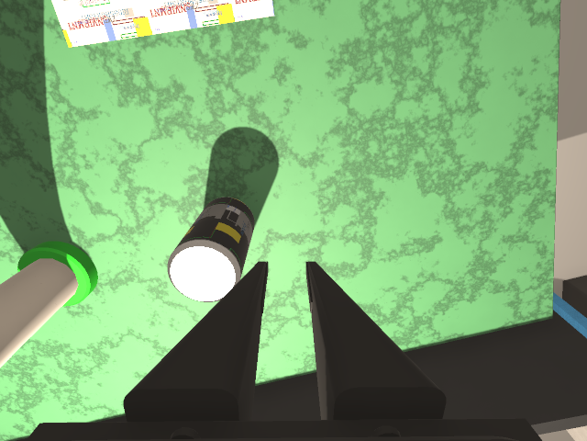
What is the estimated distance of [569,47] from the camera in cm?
93.0

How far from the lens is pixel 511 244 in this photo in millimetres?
403

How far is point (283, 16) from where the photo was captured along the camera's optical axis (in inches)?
11.93

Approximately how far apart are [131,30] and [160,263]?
267 mm

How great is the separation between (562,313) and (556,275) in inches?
9.40

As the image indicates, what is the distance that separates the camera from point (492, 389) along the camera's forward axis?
390mm

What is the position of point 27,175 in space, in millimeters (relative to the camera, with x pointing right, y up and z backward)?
(-313, 52, -365)

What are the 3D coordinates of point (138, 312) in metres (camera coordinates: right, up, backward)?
(-0.222, -0.133, -0.445)

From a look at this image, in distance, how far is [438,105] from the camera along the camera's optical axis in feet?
1.10

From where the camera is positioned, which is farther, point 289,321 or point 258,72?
point 289,321

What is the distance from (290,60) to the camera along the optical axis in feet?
1.04

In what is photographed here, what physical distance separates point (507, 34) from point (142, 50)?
1.206 ft

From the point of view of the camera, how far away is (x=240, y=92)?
1.082ft

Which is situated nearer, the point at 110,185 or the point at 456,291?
the point at 110,185

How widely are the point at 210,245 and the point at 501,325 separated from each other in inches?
17.47

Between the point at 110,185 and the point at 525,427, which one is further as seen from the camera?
the point at 110,185

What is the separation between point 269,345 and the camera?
0.47 metres
